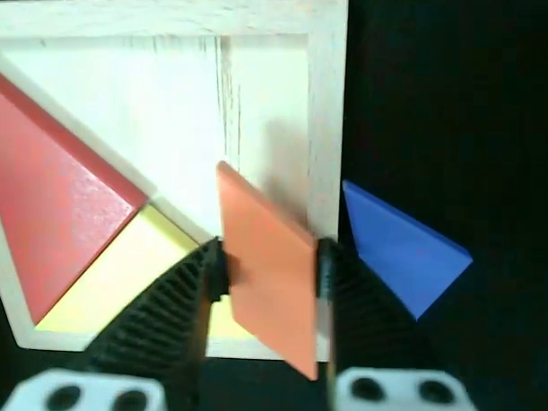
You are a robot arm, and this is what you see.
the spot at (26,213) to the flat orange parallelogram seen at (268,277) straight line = 84 mm
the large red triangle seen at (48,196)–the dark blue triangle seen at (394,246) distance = 113 mm
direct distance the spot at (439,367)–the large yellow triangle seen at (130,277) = 106 mm
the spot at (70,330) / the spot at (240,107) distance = 108 mm
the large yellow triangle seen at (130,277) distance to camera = 146 mm
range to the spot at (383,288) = 106 mm
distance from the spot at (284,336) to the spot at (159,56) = 94 mm
